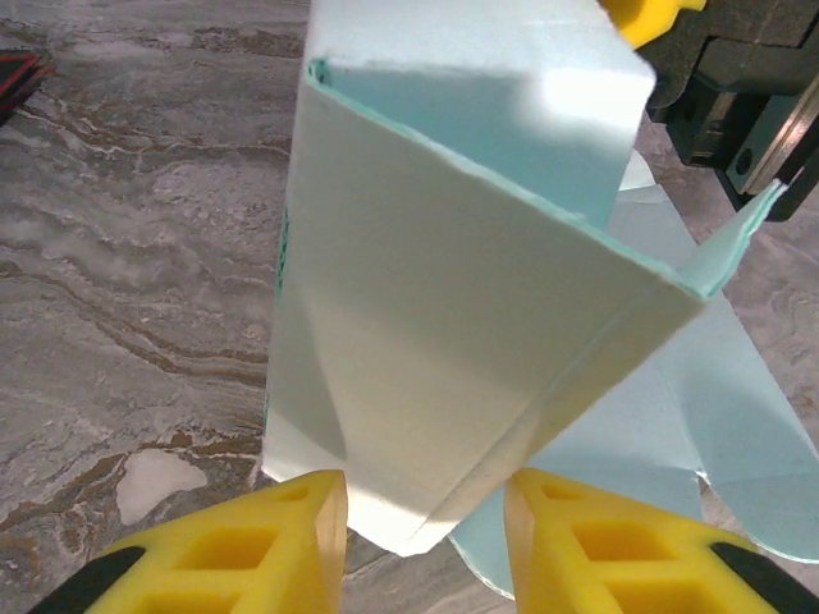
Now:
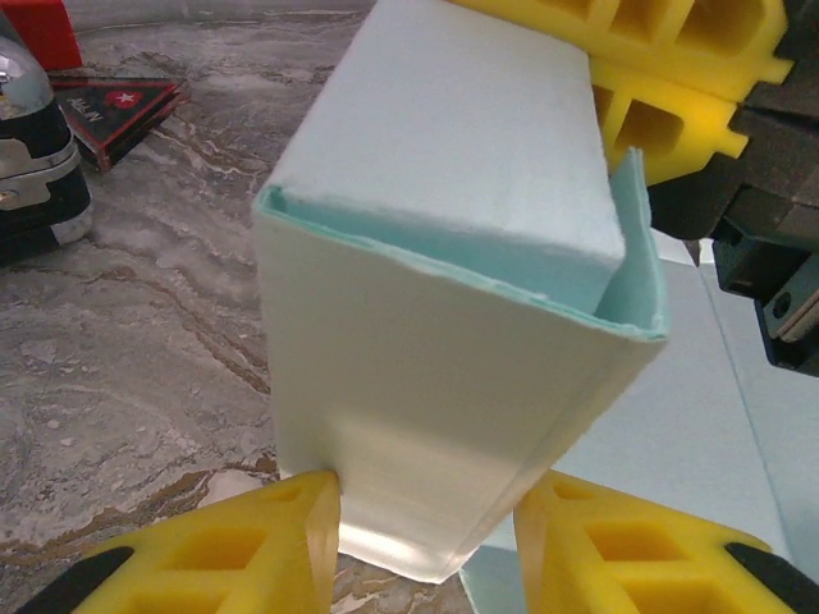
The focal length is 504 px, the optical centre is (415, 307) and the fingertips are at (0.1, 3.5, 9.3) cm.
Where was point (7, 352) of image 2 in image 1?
out of view
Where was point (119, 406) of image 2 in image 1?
[21, 403]
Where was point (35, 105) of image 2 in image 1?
out of view
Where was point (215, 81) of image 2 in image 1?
[83, 50]
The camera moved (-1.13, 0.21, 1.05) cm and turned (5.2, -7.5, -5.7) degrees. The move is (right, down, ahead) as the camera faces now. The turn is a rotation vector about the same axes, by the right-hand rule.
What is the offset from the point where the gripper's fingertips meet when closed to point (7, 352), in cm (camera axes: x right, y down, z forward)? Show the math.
In image 1: out of view, so can't triangulate
Depth by eye ≈ 14.2 cm
Right of the camera ≈ -11.7 cm
Down from the camera ≈ 1.3 cm
From the fingertips = (right, down, depth) - fingertips = (-11.7, 1.3, 14.2) - (0.1, 3.5, 9.3) = (-11.8, -2.2, 4.9) cm
Is that point where the fingertips would close? no
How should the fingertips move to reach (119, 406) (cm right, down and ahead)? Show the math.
In image 1: (21, 403)
Lens distortion: small, but the shift is too small to rely on once the turn is undone
Depth by eye ≈ 13.8 cm
Right of the camera = (x - centre x) · depth / focal length = (119 - 415) · 13.8 / 504 = -8.1 cm
Down from the camera = (y - centre y) · depth / focal length = (406 - 307) · 13.8 / 504 = 2.7 cm
From the fingertips = (right, down, depth) - fingertips = (-8.1, 2.7, 13.8) - (0.1, 3.5, 9.3) = (-8.2, -0.8, 4.5) cm
Is that point where the fingertips would close? no
